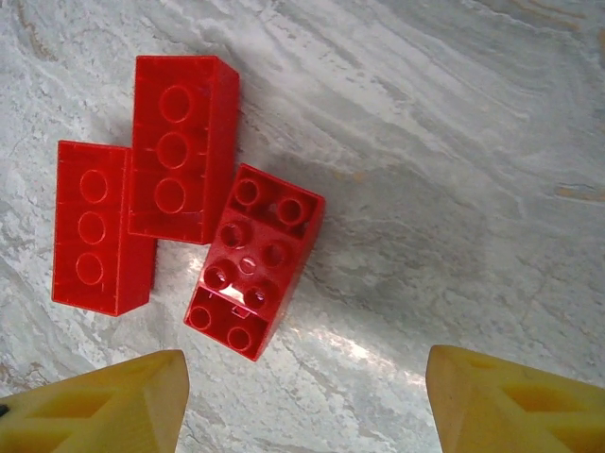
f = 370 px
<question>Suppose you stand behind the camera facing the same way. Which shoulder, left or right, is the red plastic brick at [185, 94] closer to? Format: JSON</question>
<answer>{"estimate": "left"}</answer>
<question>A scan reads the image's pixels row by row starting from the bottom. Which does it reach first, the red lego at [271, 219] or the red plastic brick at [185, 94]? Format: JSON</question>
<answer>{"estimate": "the red lego"}</answer>
